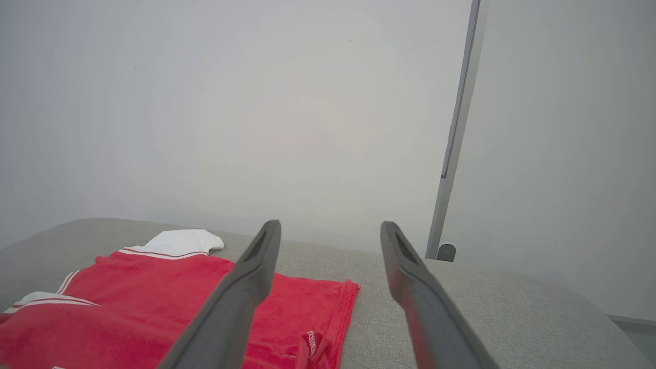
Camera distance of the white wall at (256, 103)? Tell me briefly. Estimated at 57.7 cm.
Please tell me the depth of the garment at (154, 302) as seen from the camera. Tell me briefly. That's 32.5 cm.
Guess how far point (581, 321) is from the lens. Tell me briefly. 32.5 cm.
